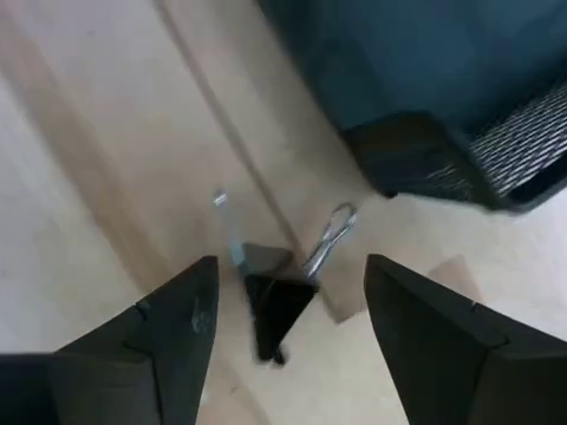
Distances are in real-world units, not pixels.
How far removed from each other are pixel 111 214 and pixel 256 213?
40mm

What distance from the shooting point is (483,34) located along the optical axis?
0.112m

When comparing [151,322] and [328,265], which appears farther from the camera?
[328,265]

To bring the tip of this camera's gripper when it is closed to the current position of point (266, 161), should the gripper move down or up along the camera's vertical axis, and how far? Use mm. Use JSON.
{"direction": "up", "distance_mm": 33}

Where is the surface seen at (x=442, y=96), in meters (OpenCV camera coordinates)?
(0.046, -0.033, 0.112)

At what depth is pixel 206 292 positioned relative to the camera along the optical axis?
8.6 centimetres

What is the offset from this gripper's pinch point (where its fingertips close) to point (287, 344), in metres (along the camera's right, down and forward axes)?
(-0.004, 0.021, 0.006)

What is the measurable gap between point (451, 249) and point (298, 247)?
47 mm

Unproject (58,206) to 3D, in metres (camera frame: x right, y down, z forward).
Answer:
(-0.061, -0.002, 0.101)

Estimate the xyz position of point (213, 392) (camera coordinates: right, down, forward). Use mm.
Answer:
(-21, 54, 114)

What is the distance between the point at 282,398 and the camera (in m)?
0.117

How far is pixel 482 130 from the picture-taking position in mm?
113

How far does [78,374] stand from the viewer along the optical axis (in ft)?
0.118

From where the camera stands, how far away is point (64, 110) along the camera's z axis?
0.098 m

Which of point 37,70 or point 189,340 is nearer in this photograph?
point 189,340

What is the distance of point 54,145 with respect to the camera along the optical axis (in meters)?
0.099

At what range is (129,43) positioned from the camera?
3.88 inches

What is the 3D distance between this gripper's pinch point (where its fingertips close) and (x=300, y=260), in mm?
5

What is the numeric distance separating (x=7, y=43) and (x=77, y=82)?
0.064ft

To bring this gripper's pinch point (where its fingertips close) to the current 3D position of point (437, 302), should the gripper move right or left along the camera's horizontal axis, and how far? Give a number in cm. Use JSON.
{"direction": "right", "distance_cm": 2.6}

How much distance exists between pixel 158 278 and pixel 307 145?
0.056 m

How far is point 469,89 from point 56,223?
0.403 feet

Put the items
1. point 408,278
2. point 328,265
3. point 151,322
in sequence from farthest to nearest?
1. point 328,265
2. point 408,278
3. point 151,322

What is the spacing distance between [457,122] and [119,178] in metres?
0.098

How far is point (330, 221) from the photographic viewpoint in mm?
113

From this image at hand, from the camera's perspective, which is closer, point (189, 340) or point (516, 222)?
point (189, 340)

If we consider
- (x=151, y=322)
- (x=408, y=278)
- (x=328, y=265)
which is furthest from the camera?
(x=328, y=265)
